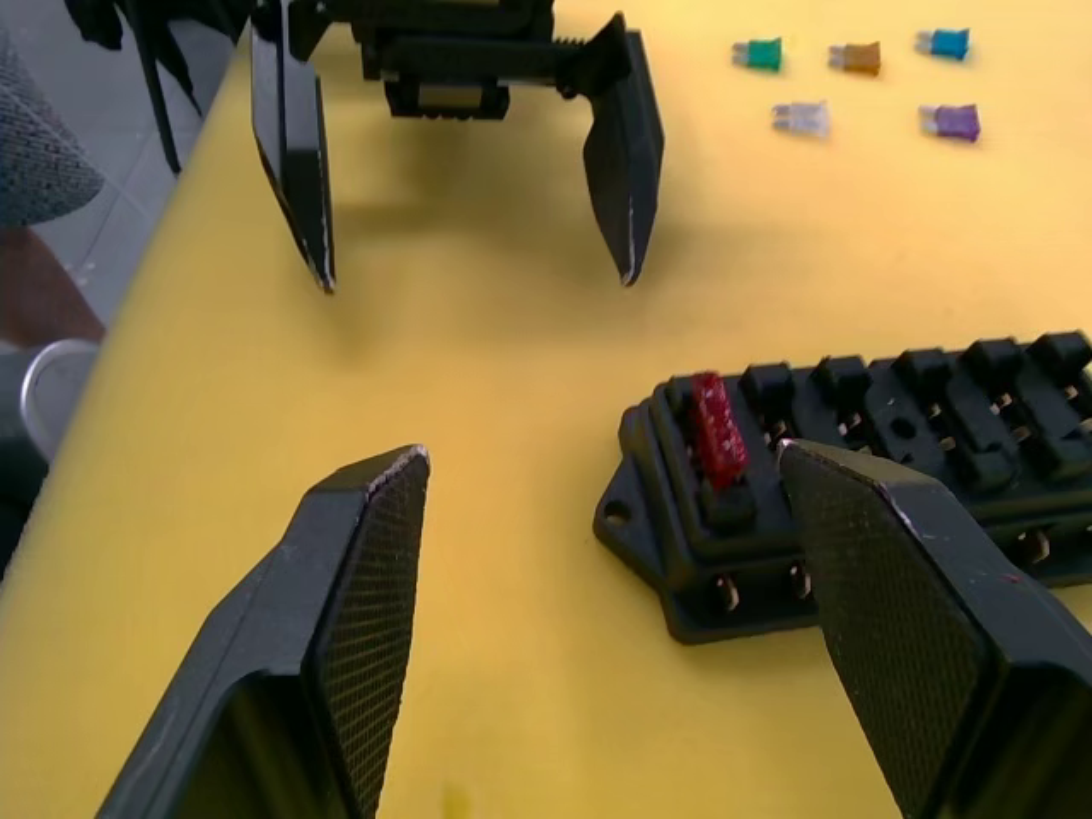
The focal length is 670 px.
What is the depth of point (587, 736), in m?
0.117
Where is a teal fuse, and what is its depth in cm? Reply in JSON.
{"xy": [949, 43], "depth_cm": 27.7}
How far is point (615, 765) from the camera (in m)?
0.114
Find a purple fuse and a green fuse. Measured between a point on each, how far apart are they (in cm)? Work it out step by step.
Purple fuse: pixel (946, 120), depth ≈ 24.6 cm
Green fuse: pixel (756, 52), depth ≈ 26.3 cm
Gap across the image ≈ 7.3 cm
Depth gap = 26.3 - 24.6 = 1.7 cm
Distance = sqrt(gap across the image^2 + depth gap^2) = sqrt(7.3^2 + 1.7^2) = 7.5 cm
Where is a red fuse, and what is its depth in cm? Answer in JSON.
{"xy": [722, 451], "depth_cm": 11.8}
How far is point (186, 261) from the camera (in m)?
0.184
